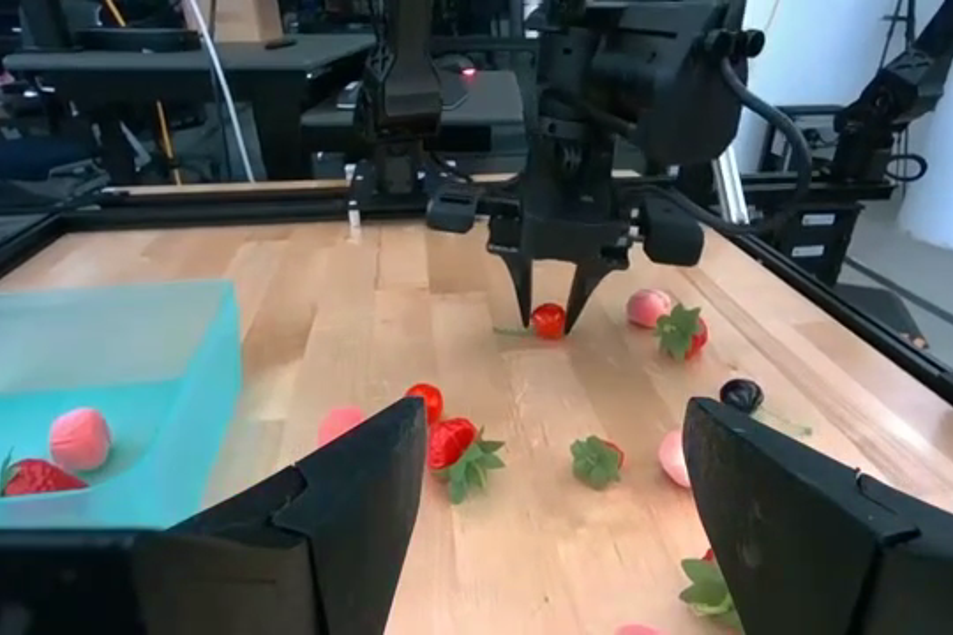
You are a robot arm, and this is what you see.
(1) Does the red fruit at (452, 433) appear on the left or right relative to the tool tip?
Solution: left
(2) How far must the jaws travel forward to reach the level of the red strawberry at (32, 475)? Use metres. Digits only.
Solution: 0.124
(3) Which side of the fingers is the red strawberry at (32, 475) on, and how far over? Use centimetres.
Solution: left: 23.0
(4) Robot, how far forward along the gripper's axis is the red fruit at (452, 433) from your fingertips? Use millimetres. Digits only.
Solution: 160
